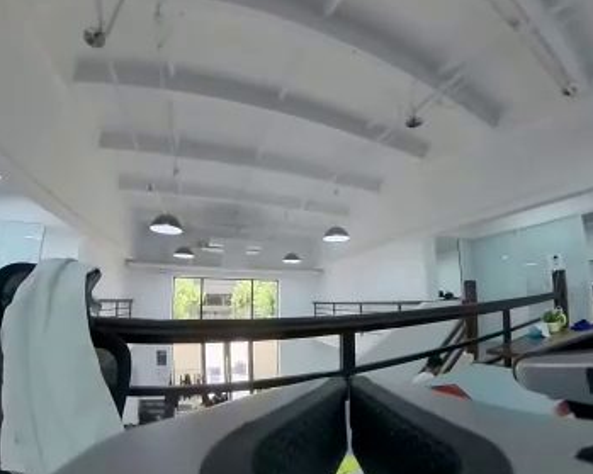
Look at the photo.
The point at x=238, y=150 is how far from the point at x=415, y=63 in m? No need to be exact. roughly 3.2 m
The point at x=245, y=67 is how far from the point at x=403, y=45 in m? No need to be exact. roughly 1.9 m
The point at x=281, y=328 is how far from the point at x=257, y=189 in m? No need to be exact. roughly 5.0 m
